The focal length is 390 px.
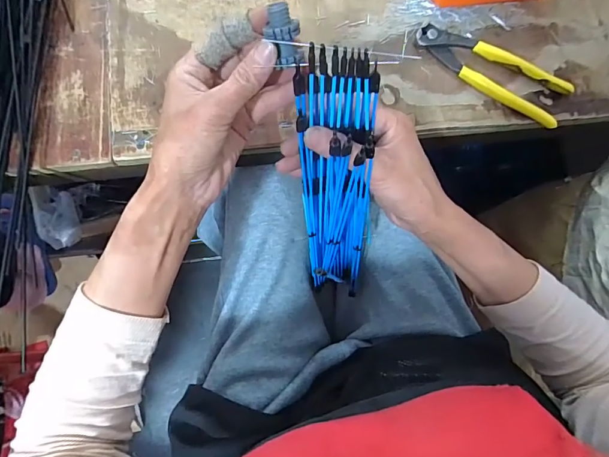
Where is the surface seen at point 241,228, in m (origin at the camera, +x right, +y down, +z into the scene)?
(-0.071, 0.000, 0.438)

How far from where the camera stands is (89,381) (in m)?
0.287

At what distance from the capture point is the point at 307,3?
41.0 centimetres

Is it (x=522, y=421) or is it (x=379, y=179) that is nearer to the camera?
(x=522, y=421)

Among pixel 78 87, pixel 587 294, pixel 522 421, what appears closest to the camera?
pixel 522 421

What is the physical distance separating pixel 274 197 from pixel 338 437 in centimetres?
24.8

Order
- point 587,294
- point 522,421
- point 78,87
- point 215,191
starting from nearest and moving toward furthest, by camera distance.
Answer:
point 522,421 < point 215,191 < point 78,87 < point 587,294

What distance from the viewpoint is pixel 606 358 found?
1.068 ft

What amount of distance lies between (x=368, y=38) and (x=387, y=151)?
0.579 feet

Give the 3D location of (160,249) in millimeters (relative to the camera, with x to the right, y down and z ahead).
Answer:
(-106, 16, 287)

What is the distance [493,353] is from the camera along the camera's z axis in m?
0.412

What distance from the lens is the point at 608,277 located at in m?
0.408

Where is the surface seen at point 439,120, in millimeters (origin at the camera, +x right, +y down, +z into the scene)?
(137, -109, 392)

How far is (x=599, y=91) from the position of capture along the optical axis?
1.307ft

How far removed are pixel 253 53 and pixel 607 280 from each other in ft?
1.381

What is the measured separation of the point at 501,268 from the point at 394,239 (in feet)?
0.452

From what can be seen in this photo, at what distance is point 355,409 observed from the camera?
11.84 inches

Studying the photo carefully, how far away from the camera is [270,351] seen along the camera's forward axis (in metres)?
0.436

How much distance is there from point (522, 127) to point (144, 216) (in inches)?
14.58

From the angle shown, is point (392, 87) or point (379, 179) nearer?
point (379, 179)

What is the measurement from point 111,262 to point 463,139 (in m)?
0.889

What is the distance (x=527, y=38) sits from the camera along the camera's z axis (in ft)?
1.351
